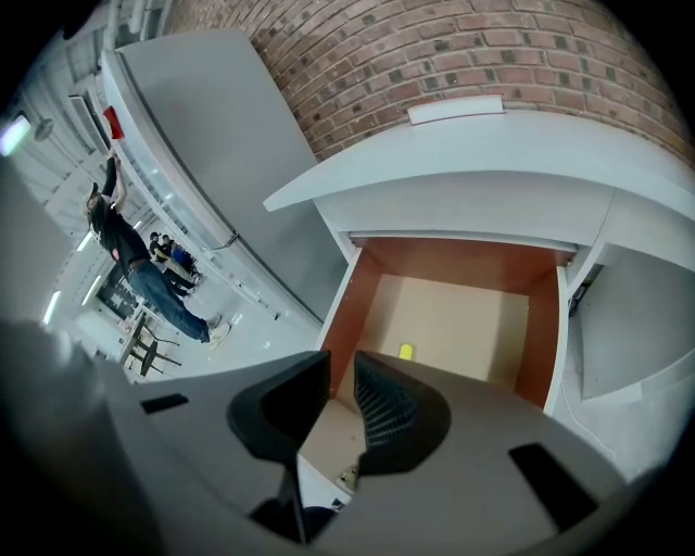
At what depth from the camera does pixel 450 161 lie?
0.214ft

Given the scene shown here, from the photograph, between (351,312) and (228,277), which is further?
(228,277)

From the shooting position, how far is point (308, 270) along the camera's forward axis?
0.709 meters

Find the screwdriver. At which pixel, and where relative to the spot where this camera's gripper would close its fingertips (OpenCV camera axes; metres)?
(405, 351), offset (0.105, 0.076, 0.138)

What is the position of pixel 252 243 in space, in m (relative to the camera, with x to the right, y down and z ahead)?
(-0.307, -0.094, 0.498)

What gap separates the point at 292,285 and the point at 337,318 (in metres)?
0.442

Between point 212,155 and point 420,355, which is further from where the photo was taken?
point 212,155

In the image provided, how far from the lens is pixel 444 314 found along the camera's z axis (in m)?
0.247

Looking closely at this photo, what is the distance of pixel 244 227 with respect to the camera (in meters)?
0.471

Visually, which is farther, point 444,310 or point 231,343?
point 231,343

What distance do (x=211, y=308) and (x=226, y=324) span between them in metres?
0.717

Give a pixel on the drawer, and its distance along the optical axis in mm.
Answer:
(367, 283), 304 mm

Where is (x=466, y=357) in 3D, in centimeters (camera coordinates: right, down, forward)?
(18.4, 13.0, 20.0)

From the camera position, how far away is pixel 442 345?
8.97 inches

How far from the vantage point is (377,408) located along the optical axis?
7.5 cm

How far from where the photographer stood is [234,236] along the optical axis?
445 mm

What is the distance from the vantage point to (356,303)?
28.7 cm

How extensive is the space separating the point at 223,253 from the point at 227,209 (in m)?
0.185

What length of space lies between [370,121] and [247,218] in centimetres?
57.6
